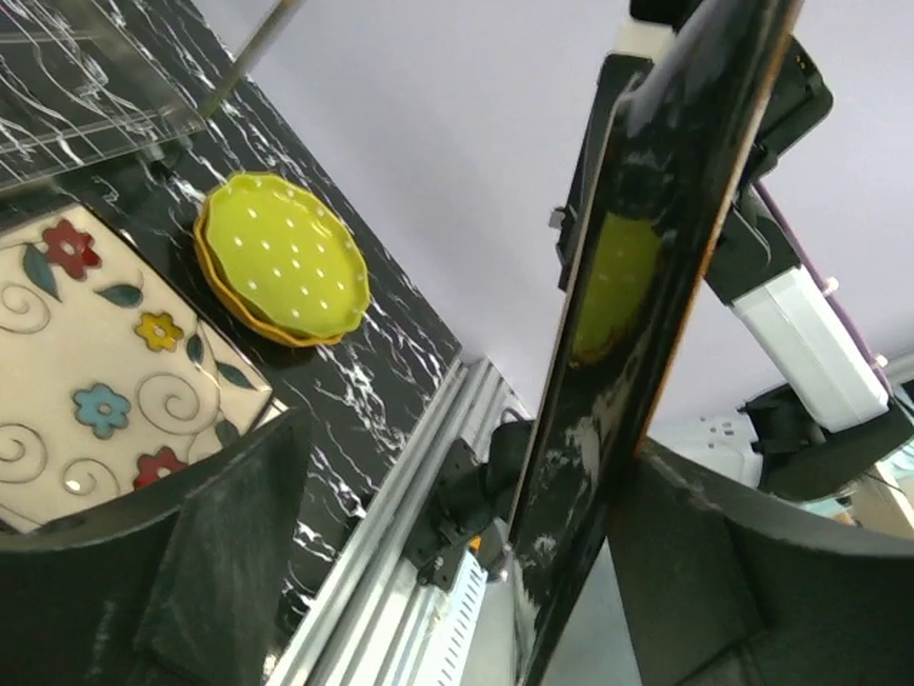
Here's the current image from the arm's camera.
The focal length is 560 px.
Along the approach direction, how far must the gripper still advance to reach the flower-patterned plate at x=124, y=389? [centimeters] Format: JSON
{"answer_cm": 13.9}

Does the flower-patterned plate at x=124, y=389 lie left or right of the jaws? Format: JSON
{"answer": "left"}

